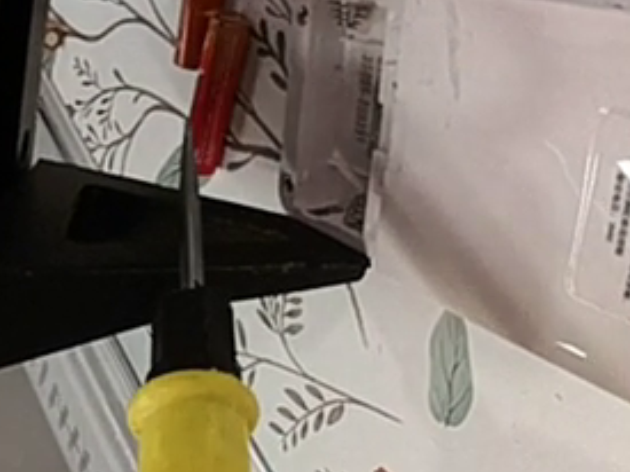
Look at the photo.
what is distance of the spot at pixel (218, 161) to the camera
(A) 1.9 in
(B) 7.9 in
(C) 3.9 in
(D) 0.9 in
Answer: (B)
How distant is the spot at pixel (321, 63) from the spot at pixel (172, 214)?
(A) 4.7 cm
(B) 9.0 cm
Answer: (A)
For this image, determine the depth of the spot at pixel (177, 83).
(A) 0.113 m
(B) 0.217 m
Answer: (B)
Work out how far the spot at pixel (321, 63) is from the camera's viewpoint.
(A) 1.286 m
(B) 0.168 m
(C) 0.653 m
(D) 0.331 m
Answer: (B)
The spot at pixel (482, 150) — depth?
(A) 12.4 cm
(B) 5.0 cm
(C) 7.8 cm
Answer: (A)
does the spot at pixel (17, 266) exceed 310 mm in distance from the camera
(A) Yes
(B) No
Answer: (B)
